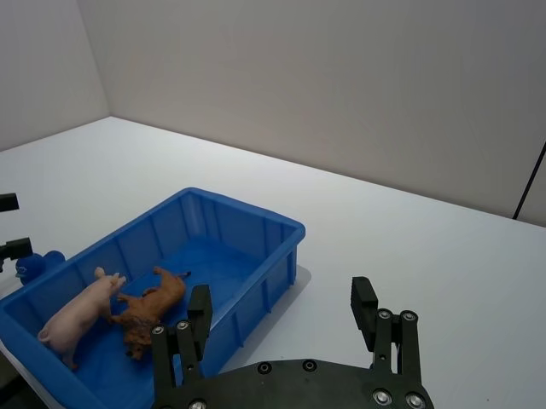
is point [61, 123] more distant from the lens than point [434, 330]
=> Yes.
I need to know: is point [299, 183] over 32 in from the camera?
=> No.
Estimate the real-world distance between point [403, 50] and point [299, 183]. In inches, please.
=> Approximately 9.8 in.
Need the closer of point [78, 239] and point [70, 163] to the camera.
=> Point [78, 239].
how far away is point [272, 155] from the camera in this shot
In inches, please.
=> Approximately 26.3 in.
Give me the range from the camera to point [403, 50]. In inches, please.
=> Approximately 17.5 in.
